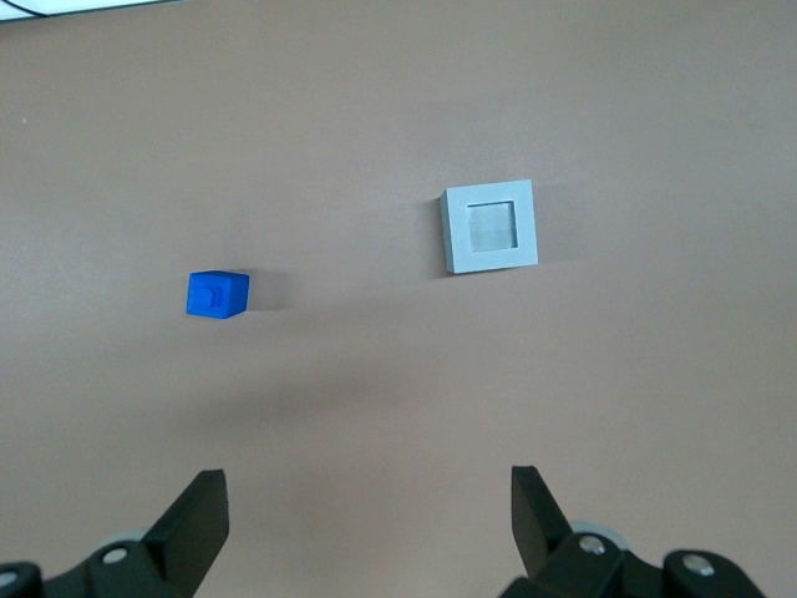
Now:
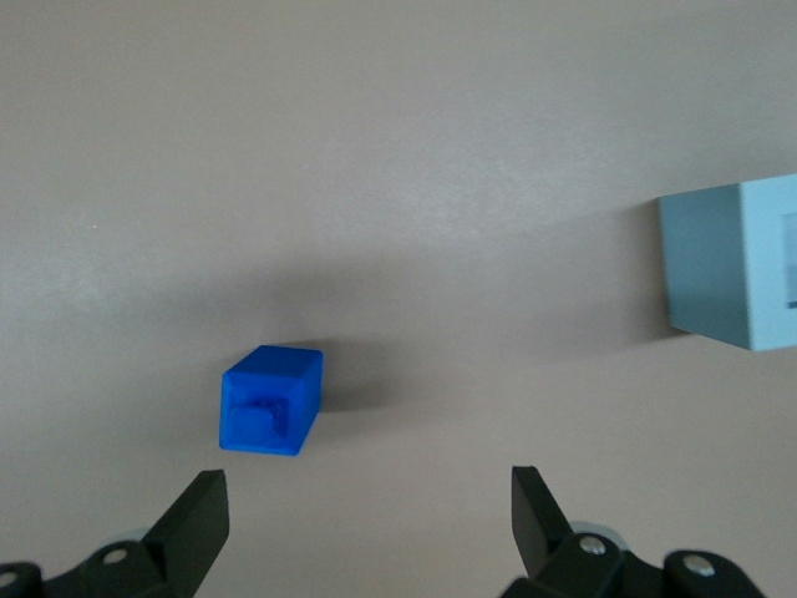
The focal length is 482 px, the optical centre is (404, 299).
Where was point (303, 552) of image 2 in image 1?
[234, 394]
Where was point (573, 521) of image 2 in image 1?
[392, 384]
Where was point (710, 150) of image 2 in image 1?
[470, 172]
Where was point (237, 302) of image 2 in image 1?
[203, 244]
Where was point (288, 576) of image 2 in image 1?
[224, 409]
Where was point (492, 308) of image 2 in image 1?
[346, 255]
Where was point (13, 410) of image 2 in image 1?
[71, 301]
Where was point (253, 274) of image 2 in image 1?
[213, 229]
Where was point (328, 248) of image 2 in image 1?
[255, 217]
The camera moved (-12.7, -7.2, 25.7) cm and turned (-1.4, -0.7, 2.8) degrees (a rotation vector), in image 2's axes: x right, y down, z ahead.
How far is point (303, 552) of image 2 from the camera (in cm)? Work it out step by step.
In image 1: (234, 394)
Lens distortion: small
With the camera's turn undone = (234, 394) rotated by (1.4, 0.7, -2.8) degrees = (246, 389)
Disparity in y = 389 - 552 = -163 px
Pixels from centre = 389 - 299 = 90 px
Depth = (focal length * move down - pixels from centre * move ahead) / disparity = (482 * (-7.2) - 90 * 25.7) / (-163) = (-3470.4 - 2313) / (-163) = -5783.4 / (-163) = 35.5 cm
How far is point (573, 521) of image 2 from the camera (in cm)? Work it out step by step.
In image 1: (392, 384)
Lens distortion: small
With the camera's turn undone = (392, 384) rotated by (1.4, 0.7, -2.8) degrees = (402, 372)
Disparity in x = 402 - 573 = -171 px
Pixels from centre = 402 - 404 = -2 px
Depth = (focal length * move right - pixels from centre * move ahead) / disparity = (482 * (-12.7) - (-2) * 25.7) / (-171) = (-6121.4 - (-51.4)) / (-171) = -6070 / (-171) = 35.5 cm
